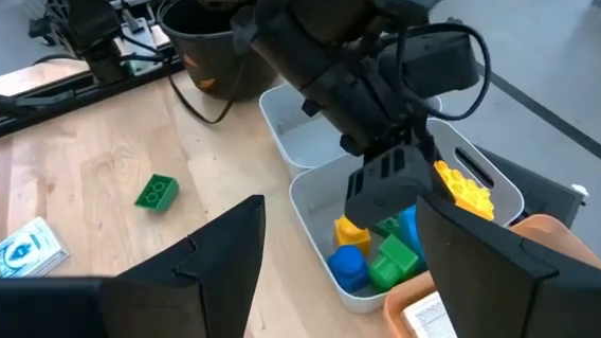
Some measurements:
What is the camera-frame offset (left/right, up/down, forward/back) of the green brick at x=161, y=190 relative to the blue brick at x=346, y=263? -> Left: 0.218 metres, up: 0.052 metres, forward: 0.116 metres
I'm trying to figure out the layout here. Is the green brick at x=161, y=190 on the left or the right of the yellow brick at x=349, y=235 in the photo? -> Left
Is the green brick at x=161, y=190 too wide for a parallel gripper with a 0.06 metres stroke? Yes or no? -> No
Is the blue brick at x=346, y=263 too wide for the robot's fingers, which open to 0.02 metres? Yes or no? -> Yes
